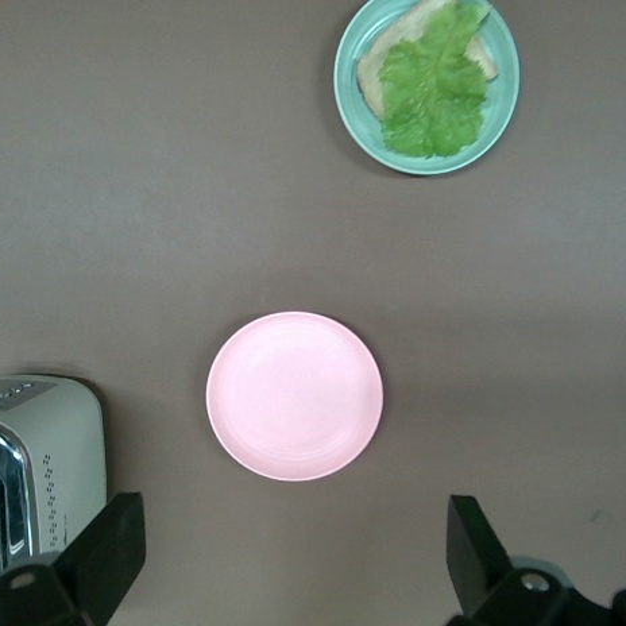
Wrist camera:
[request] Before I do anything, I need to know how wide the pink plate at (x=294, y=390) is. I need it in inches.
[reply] 8in
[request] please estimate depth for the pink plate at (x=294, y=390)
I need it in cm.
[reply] 62cm
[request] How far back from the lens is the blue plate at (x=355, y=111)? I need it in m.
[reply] 0.57m
